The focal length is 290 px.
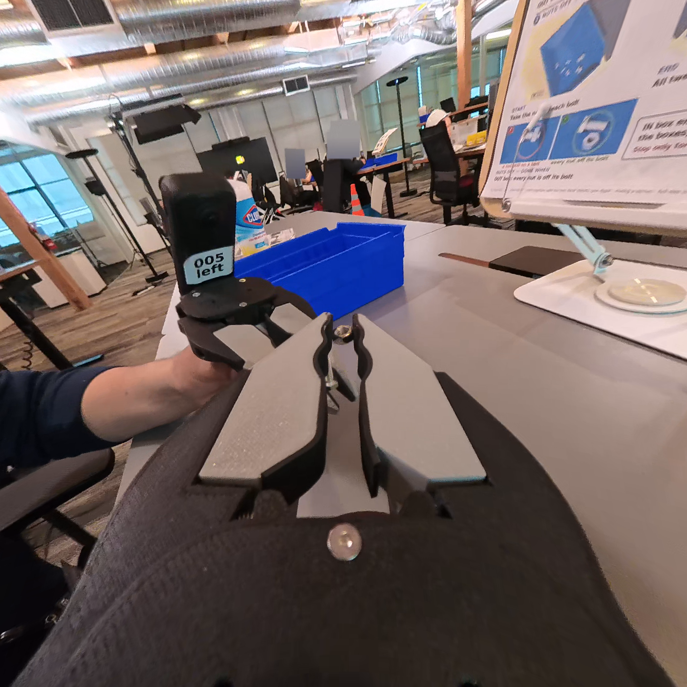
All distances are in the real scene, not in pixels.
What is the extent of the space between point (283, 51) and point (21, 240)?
482.4 centimetres

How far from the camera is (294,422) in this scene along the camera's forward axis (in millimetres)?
77

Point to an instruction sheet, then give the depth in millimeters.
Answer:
[594, 111], 253 millimeters

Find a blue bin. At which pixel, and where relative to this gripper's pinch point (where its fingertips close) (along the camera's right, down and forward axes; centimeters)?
[334, 260], offset (-1.2, -10.5, 26.2)

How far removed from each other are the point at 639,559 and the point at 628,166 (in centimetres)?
28.1

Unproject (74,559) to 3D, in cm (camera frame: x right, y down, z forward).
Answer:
(-99.1, 79.5, 106.2)

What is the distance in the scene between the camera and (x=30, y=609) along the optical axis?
0.253 meters

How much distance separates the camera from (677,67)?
204 millimetres

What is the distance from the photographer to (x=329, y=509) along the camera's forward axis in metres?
0.217

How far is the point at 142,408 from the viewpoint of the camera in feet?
1.016

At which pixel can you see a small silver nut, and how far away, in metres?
(342, 333), 0.137 metres

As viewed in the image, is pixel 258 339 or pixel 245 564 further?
pixel 258 339

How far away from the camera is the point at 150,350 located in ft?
8.233

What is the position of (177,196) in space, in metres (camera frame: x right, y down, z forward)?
(-0.103, -0.091, 0.178)

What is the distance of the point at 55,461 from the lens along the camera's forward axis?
443 millimetres

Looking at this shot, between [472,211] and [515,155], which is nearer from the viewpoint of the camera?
[515,155]

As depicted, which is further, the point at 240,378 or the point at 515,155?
the point at 515,155

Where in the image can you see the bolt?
(330, 373)

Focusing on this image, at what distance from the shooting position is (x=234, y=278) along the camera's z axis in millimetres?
254

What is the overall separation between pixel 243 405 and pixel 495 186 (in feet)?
1.328

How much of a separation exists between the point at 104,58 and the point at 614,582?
660.2cm
